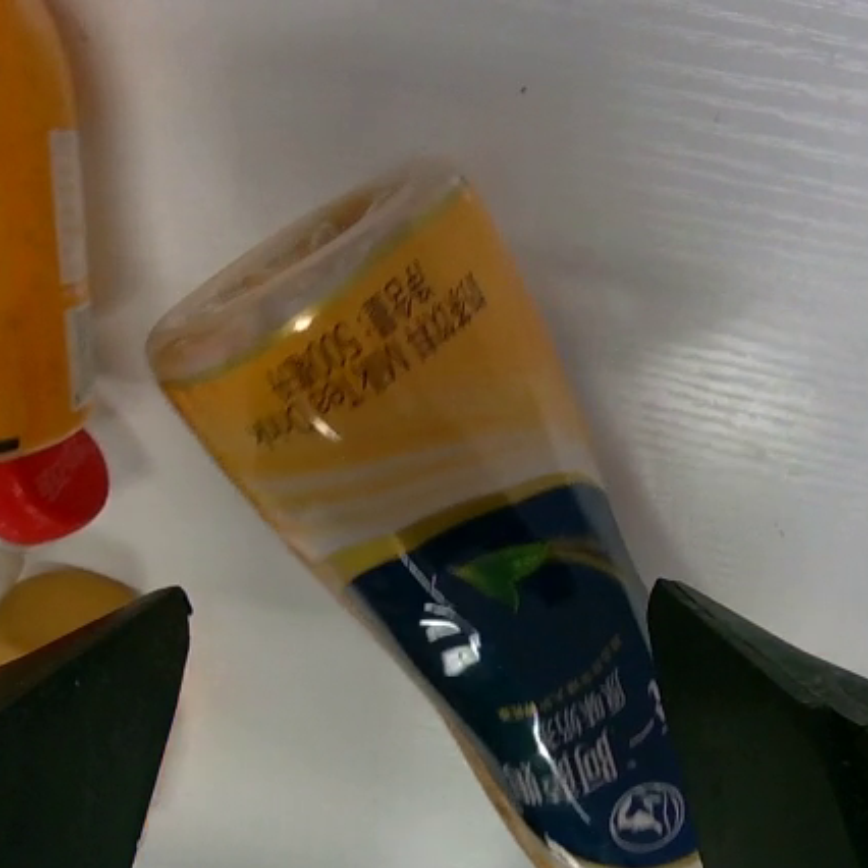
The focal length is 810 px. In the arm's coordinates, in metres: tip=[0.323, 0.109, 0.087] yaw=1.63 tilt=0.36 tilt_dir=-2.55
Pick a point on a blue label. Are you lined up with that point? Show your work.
Blue label: at (520, 632)
Going straight down, the gripper lands at: (417, 599)
Error right in the image ≈ 0.019 m
Error up in the image ≈ -0.008 m
Image right, in the arm's axes = (cos(yaw), sin(yaw)) = (cos(1.63), sin(1.63)) = (-0.059, 0.998)
Image up, in the arm's axes = (-sin(yaw), cos(yaw)) = (-0.998, -0.059)
Move = error right × image right + error up × image up = 0.019 × (-0.059, 0.998) + (-0.008) × (-0.998, -0.059) = (0.007, 0.019) m
New position = tip + move = (0.323, 0.109) + (0.007, 0.019) = (0.330, 0.128) m
Distance to move = √(0.007² + 0.019²) = 0.02025 m
Lined up (within 0.02 m)? 0.02025 ≥ 0.02, so no
